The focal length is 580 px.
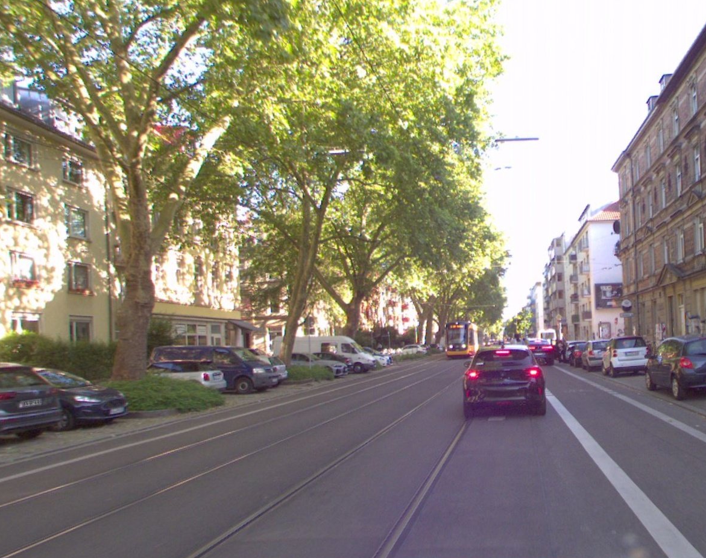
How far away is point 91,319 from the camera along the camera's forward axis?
116 feet

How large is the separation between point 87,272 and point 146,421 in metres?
21.3

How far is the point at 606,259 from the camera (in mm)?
60643

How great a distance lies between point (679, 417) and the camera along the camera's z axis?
981 cm

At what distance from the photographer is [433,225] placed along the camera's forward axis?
29673 mm

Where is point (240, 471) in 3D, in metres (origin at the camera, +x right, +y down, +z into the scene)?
(-1.34, 2.42, 7.79)

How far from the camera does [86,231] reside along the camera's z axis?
1418 inches

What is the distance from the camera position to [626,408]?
11480 mm

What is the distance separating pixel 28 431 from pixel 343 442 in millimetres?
8138

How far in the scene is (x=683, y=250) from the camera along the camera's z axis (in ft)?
99.5

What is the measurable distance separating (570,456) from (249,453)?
4.81 m

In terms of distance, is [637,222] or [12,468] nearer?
[12,468]

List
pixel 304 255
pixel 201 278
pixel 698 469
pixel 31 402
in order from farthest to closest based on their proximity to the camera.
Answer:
pixel 201 278
pixel 304 255
pixel 31 402
pixel 698 469

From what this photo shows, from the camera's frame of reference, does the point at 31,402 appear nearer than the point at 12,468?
No

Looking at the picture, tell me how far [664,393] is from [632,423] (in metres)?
5.28

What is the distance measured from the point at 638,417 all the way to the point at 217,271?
42.2 m

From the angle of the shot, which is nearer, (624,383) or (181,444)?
(181,444)

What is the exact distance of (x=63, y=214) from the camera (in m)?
34.8

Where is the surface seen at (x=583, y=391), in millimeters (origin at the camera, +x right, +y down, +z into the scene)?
(6661, 3165, 15668)

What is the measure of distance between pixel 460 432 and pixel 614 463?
11.1 feet

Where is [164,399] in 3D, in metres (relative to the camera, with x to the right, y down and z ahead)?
(-4.96, 3.41, 17.97)

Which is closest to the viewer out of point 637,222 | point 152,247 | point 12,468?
point 12,468

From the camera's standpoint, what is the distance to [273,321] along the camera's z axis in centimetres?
6630
